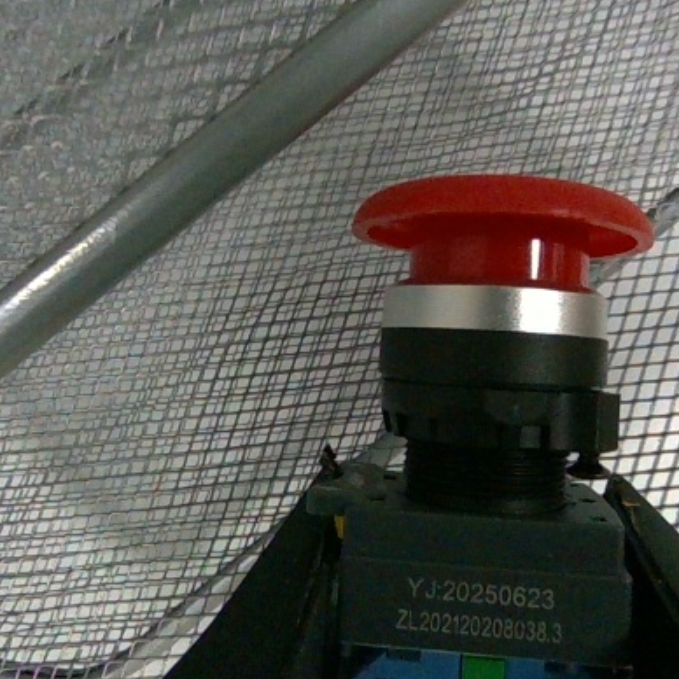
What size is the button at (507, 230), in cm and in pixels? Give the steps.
Real size ~ 3.5 cm
Endpoints: (354, 222), (651, 239)
Size in the image = sqrt((651 - 354)**2 + (239 - 222)**2) = 297 px
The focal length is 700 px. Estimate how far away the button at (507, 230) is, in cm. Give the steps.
Distance = focal length * real size / size in the image = 700 * 3.5 / 297 = 8.2 cm
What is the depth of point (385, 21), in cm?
8.5
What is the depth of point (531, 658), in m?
0.073
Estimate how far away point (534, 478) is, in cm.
7.9
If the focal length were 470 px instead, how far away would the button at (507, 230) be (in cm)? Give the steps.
Distance = focal length * real size / size in the image = 470 * 3.5 / 297 = 5.5 cm
